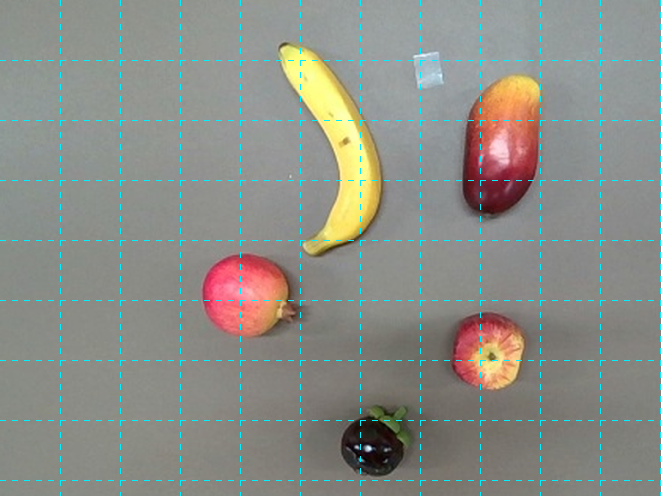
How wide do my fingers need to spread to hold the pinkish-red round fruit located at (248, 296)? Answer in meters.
0.078 metres
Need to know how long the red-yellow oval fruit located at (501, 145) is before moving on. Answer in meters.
0.114 metres
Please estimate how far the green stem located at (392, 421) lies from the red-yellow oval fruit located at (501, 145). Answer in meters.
0.277 metres
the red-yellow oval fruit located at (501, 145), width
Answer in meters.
0.063 metres
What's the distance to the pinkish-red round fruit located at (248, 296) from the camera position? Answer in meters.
0.543 metres
